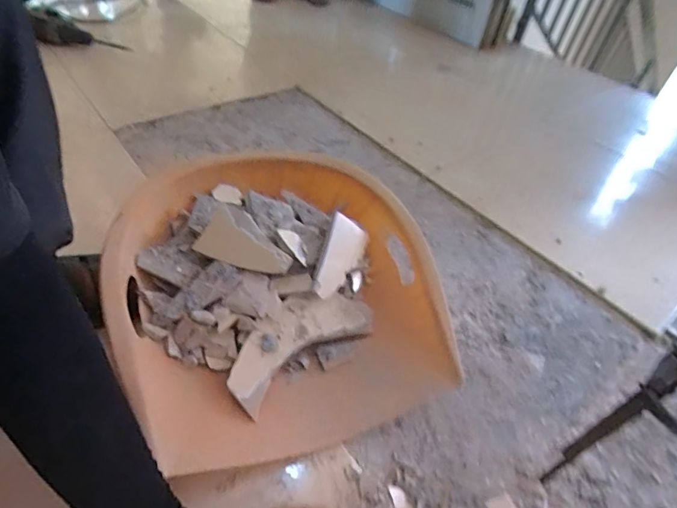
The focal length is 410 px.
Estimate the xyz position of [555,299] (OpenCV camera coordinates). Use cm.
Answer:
(35.9, 7.5, 67.6)

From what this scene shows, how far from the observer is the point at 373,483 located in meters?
0.454

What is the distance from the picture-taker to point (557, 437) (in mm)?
516

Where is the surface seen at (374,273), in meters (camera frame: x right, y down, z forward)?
(0.056, 0.031, 0.636)

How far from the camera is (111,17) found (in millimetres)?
1653

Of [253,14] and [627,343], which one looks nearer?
[627,343]

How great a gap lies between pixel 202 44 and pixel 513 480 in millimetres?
1617

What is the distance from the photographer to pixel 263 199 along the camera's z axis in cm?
58.2

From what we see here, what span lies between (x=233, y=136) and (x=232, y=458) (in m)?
0.745

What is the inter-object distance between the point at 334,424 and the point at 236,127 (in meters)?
0.752

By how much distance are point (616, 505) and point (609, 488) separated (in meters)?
0.018

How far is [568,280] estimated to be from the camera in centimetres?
70.4

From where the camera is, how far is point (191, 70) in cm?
148.0

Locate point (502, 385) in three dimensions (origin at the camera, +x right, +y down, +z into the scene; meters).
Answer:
(0.223, 0.179, 0.556)

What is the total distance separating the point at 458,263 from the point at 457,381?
9.62 inches

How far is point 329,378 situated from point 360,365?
0.047 metres

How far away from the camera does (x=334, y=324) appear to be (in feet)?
1.858

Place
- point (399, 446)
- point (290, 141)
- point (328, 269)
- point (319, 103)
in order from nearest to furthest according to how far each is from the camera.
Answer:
point (399, 446)
point (328, 269)
point (290, 141)
point (319, 103)

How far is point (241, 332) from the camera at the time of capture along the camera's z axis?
527 mm

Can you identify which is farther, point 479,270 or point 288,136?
point 288,136

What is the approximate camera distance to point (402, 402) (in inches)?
20.54

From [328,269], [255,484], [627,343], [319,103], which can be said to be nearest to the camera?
[255,484]

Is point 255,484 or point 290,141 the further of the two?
point 290,141
